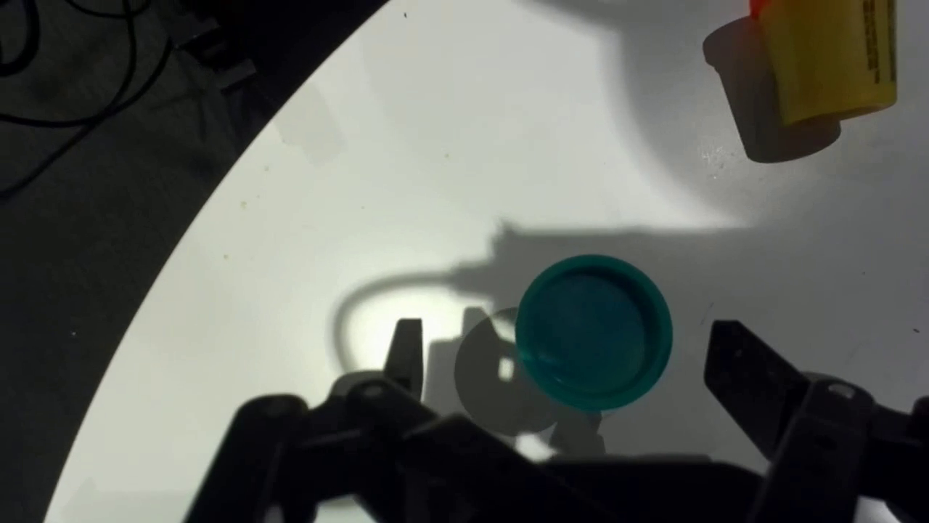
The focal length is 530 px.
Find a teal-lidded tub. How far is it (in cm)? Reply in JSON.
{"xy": [593, 333], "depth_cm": 18.2}
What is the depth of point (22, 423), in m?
1.093
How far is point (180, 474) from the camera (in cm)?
23.8
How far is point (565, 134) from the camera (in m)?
0.238
